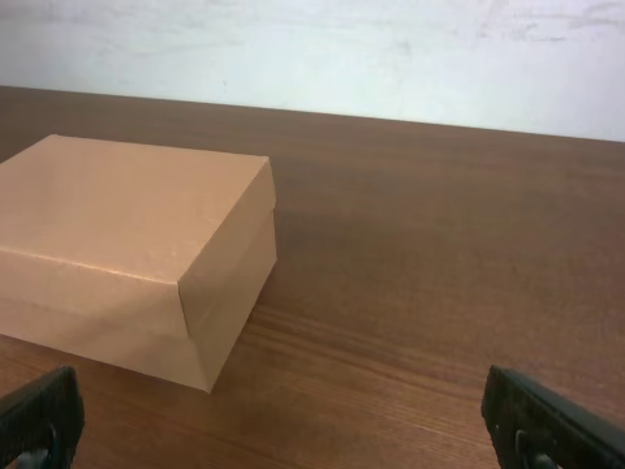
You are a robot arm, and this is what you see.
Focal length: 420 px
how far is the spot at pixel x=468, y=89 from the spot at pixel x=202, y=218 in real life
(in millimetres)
Around 450mm, point to point.

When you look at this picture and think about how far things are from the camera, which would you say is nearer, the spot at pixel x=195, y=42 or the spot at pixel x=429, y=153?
The spot at pixel x=429, y=153 is nearer the lens.

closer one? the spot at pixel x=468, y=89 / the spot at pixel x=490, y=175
The spot at pixel x=490, y=175, I think.

